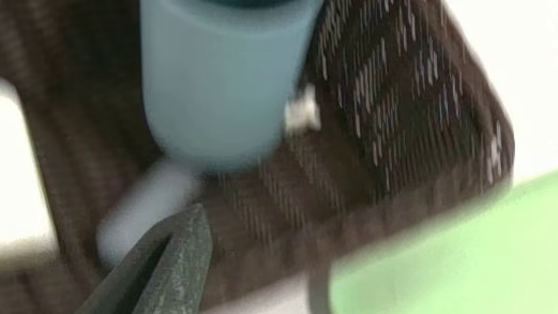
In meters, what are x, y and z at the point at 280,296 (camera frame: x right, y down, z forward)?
(0.001, 0.073, 0.363)

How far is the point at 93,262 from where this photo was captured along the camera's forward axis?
1.171ft

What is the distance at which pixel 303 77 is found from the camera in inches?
16.47

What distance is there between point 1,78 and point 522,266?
0.292 metres

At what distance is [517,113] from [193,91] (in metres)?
0.223

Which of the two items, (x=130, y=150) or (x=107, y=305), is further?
(x=130, y=150)

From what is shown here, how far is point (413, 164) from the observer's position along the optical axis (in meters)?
0.354

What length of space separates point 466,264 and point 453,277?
11 mm

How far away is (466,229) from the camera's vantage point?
0.387m

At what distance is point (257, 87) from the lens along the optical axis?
313 millimetres

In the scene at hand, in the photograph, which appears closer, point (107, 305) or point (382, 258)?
point (107, 305)

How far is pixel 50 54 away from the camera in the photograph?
0.387 m

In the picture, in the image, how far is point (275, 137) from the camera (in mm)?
368

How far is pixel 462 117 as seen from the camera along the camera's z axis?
319 millimetres

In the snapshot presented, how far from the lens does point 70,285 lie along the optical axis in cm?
35.0

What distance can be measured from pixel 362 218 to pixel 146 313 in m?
0.194

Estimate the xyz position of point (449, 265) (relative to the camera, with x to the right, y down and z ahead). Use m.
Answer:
(0.096, 0.060, 0.375)

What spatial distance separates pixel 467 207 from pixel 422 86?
77mm

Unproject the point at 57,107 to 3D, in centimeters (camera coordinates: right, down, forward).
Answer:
(-11.4, -2.4, 40.1)
